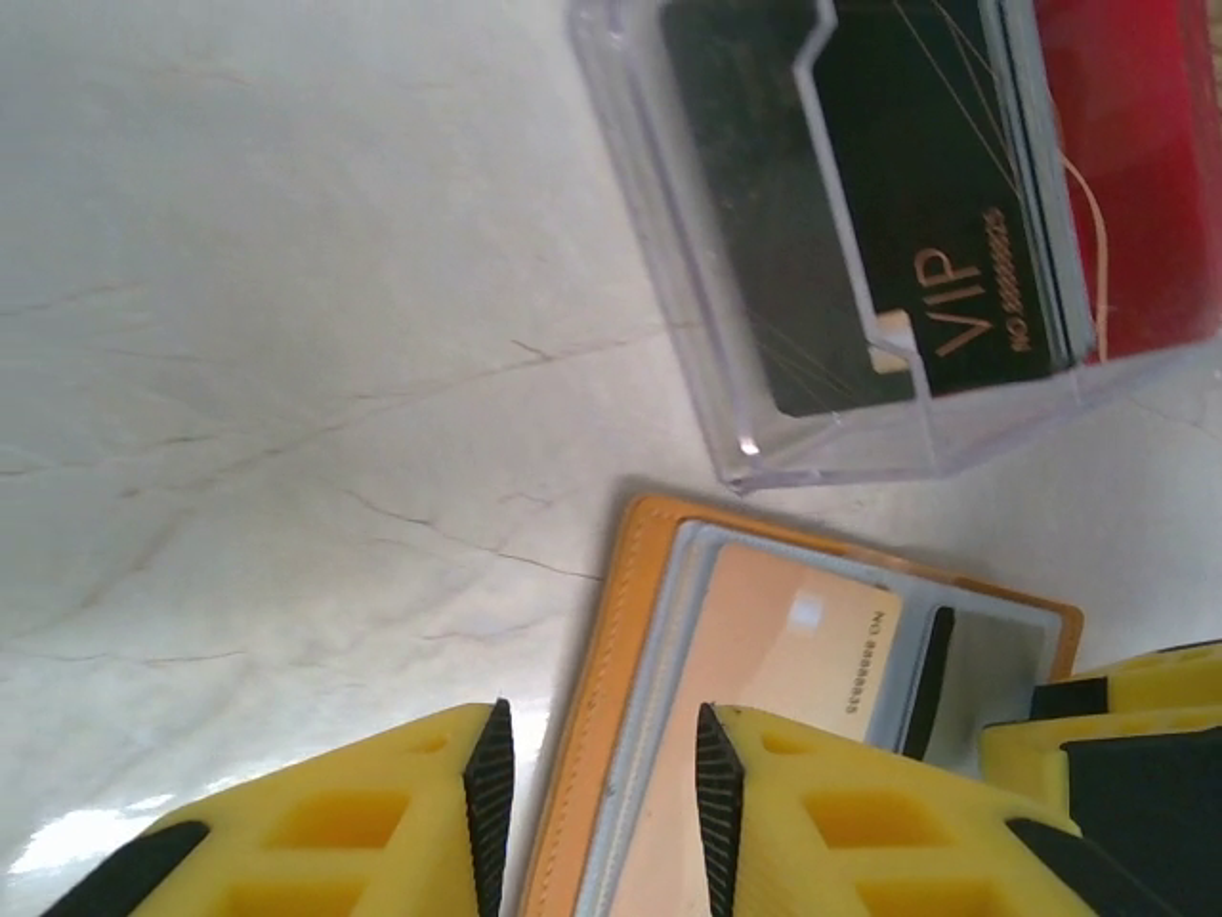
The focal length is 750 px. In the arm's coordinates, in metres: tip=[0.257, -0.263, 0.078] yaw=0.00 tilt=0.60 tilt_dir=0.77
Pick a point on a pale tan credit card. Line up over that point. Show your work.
Pale tan credit card: pixel (783, 648)
Where the gripper would land: (464, 626)
Error right in the image ~ 0.073 m
Error up in the image ~ -0.012 m
Image right, in the arm's axes = (cos(yaw), sin(yaw)) = (cos(0.00), sin(0.00)) = (1.000, 0.000)
Image up, in the arm's axes = (-sin(yaw), cos(yaw)) = (0.000, 1.000)
Move = error right * image right + error up * image up = 0.073 * (1.000, 0.000) + (-0.012) * (0.000, 1.000) = (0.073, -0.012) m
Goal = tip + move = (0.257, -0.263) + (0.073, -0.012) = (0.330, -0.275) m
Distance to move = sqrt(0.073**2 + (-0.012)**2) = 0.074 m
Lined up already (within 0.02 m)? 0.074 >= 0.02, so no
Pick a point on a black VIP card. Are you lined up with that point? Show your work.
Black VIP card: pixel (917, 193)
Where the gripper would land: (464, 626)
Error right in the image ~ 0.069 m
Error up in the image ~ 0.080 m
Image right, in the arm's axes = (cos(yaw), sin(yaw)) = (cos(0.00), sin(0.00)) = (1.000, 0.000)
Image up, in the arm's axes = (-sin(yaw), cos(yaw)) = (0.000, 1.000)
Move = error right * image right + error up * image up = 0.069 * (1.000, 0.000) + 0.080 * (0.000, 1.000) = (0.069, 0.080) m
Goal = tip + move = (0.257, -0.263) + (0.069, 0.080) = (0.326, -0.183) m
Distance to move = sqrt(0.069**2 + 0.080**2) = 0.106 m
Lined up (within 0.02 m)? 0.106 >= 0.02, so no
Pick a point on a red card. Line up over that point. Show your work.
Red card: pixel (1137, 172)
Where the gripper would land: (464, 626)
Error right in the image ~ 0.107 m
Error up in the image ~ 0.084 m
Image right, in the arm's axes = (cos(yaw), sin(yaw)) = (cos(0.00), sin(0.00)) = (1.000, 0.000)
Image up, in the arm's axes = (-sin(yaw), cos(yaw)) = (0.000, 1.000)
Move = error right * image right + error up * image up = 0.107 * (1.000, 0.000) + 0.084 * (0.000, 1.000) = (0.107, 0.084) m
Goal = tip + move = (0.257, -0.263) + (0.107, 0.084) = (0.364, -0.179) m
Distance to move = sqrt(0.107**2 + 0.084**2) = 0.136 m
Lined up already (within 0.02 m)? 0.136 >= 0.02, so no
